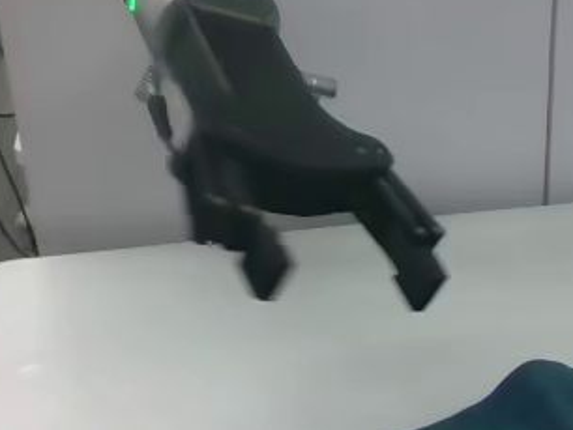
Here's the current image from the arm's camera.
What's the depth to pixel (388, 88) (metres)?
around 0.802 metres

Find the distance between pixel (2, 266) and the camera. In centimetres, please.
around 81.3 centimetres

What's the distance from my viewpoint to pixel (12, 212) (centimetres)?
around 156.5 centimetres

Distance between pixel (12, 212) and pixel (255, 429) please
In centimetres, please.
around 104.3 centimetres

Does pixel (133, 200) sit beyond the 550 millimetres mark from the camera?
yes

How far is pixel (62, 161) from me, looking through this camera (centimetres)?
around 81.1 centimetres

